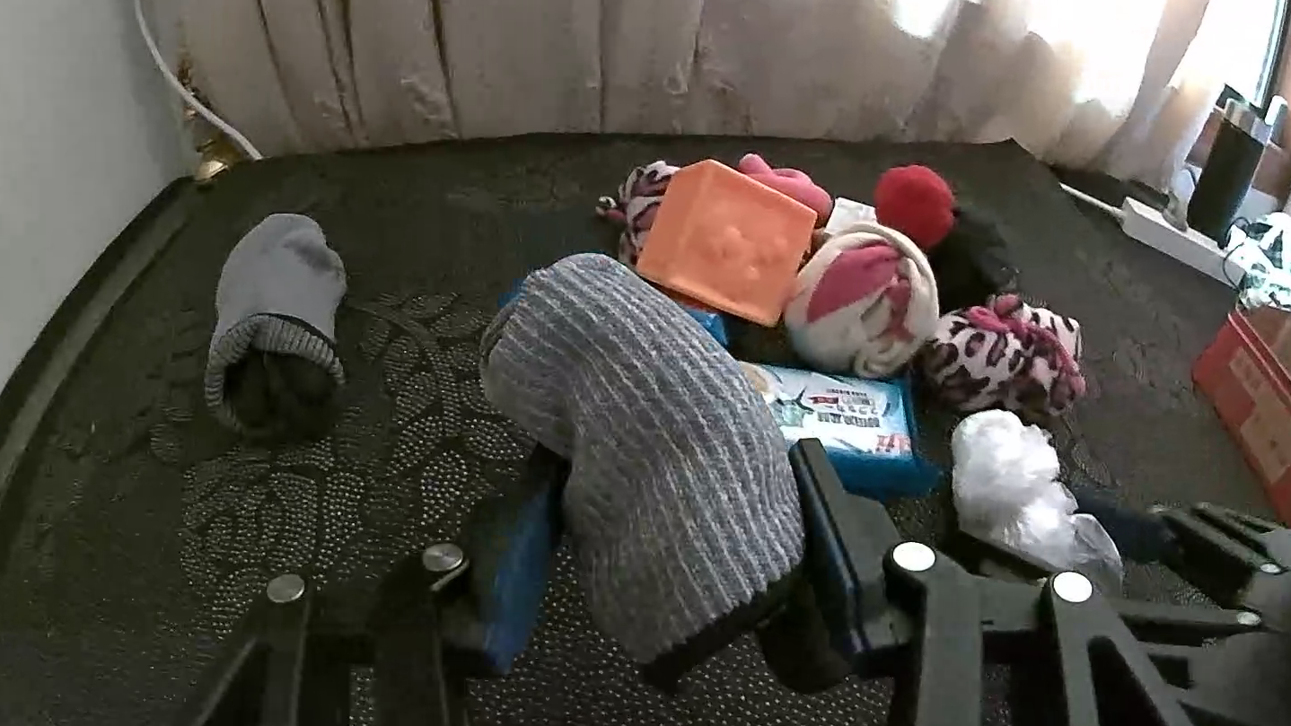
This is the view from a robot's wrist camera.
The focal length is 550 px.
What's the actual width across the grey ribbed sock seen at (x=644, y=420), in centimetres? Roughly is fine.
4

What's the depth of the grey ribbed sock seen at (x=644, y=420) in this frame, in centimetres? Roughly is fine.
9

